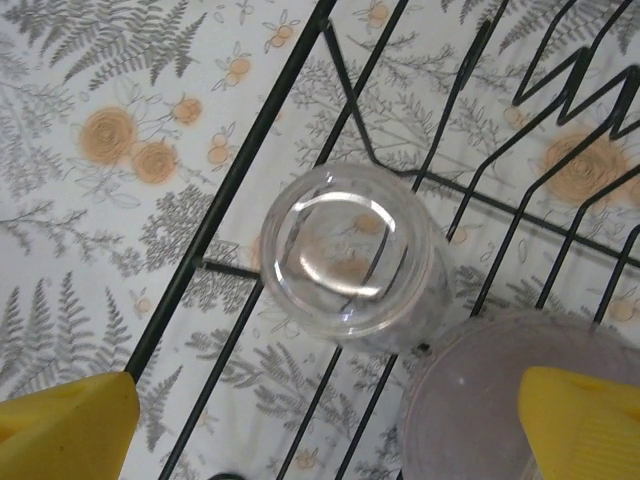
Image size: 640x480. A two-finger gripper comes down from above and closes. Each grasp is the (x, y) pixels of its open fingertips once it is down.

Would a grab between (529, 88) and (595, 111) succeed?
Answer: Yes

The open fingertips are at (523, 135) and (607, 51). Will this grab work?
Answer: Yes

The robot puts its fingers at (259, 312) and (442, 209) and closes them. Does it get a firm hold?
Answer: Yes

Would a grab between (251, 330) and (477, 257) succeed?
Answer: Yes

